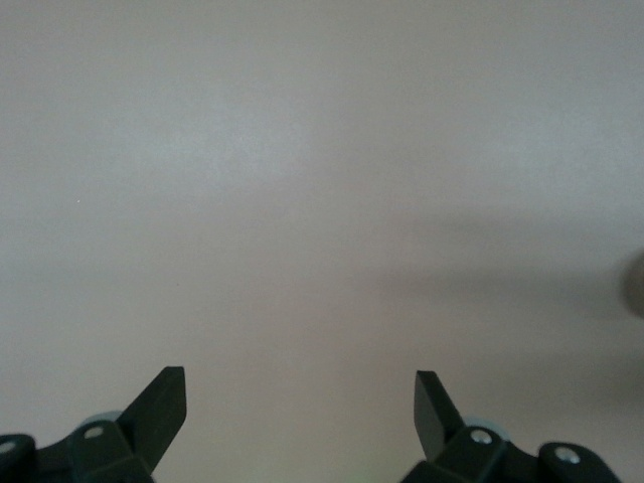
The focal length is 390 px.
### For this image, determine the depth of the surface at x=190, y=77. Answer in inches. Number only.
22.8

### Does the surface at x=202, y=332 lie farther from the camera than the surface at x=422, y=399? True or false?
True

### Straight-line distance, the surface at x=296, y=230 to the surface at x=18, y=106, in inches? Number only.
18.5

### How far does the surface at x=434, y=363 sit from the surface at x=202, y=332, in inches? Number only.
14.9

### Distance of the surface at x=190, y=77 relative to the surface at x=283, y=398, in inches? Number only.
20.7

